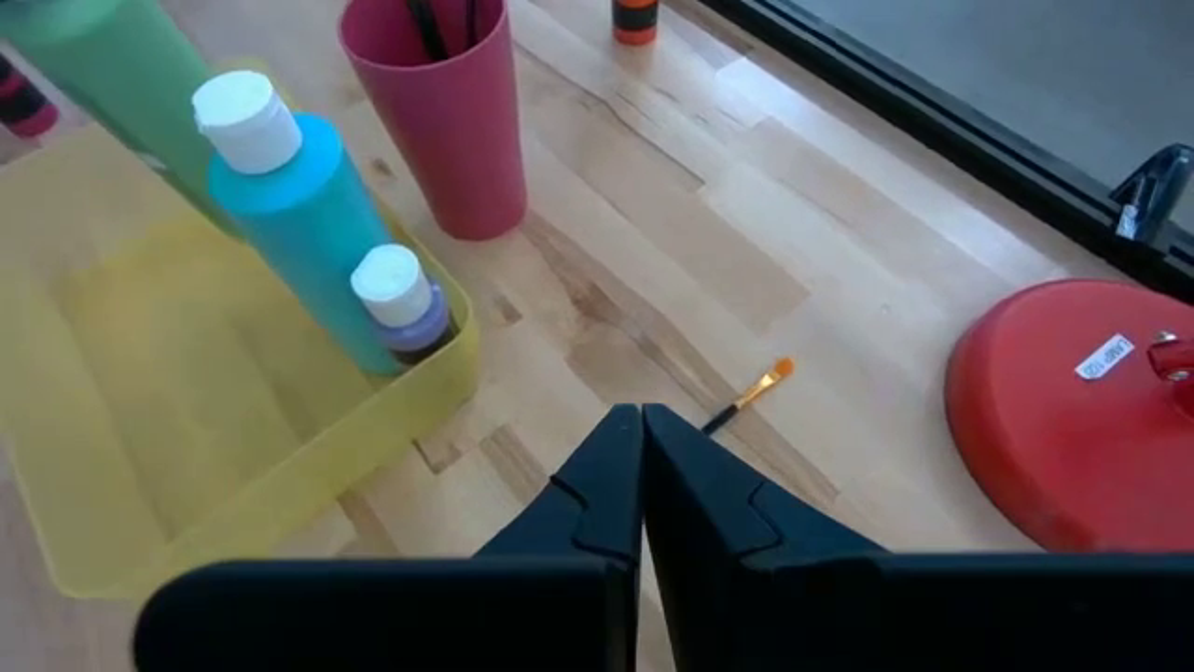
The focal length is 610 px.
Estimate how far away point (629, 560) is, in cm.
5.9
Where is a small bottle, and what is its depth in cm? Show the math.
Location: (403, 299)
Edges: (374, 317), (435, 284)
Size in pixels = √((435 - 374)² + (317 - 284)²) = 69 px
Real size ≈ 2.7 cm
Depth = focal length · real size / size in pixels = 610 · 2.7 / 69 = 23.9 cm
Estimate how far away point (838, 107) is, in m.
0.406
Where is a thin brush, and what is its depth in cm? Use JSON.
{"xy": [786, 364], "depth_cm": 31.7}
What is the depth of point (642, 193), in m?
0.379
